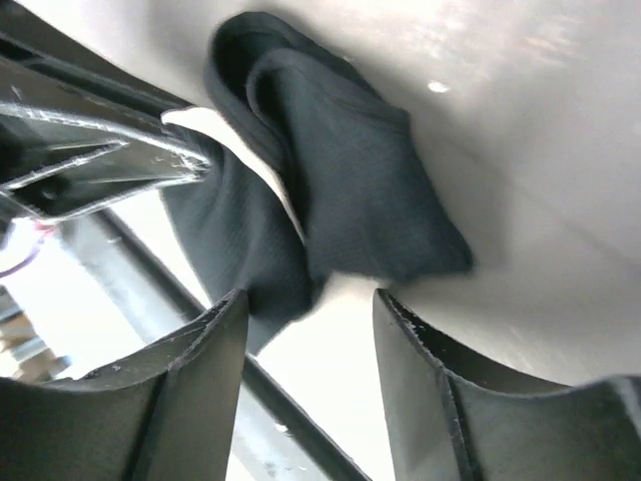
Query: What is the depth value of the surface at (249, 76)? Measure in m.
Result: 0.130 m
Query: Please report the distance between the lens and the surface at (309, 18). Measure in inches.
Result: 4.8 in
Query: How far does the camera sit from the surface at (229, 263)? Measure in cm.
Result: 15.5 cm
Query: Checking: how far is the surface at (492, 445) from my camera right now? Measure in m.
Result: 0.055 m
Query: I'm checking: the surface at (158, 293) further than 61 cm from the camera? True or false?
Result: False
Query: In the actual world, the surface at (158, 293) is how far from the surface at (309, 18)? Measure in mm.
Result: 250 mm
